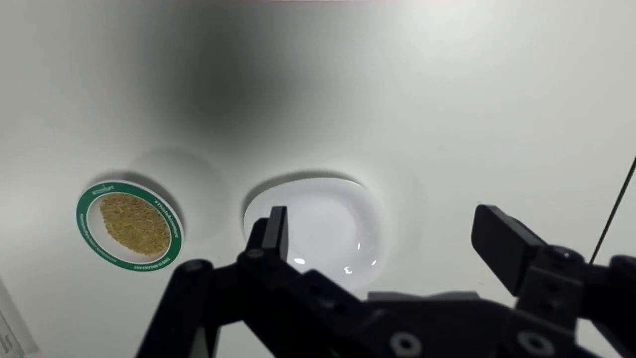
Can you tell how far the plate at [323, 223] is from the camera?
0.529 m
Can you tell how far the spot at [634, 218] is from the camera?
0.498 m
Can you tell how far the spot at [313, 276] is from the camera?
0.097 m
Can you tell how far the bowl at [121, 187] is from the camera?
0.475 m
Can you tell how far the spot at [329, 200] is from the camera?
0.509 m
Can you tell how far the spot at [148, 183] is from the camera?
0.523 m
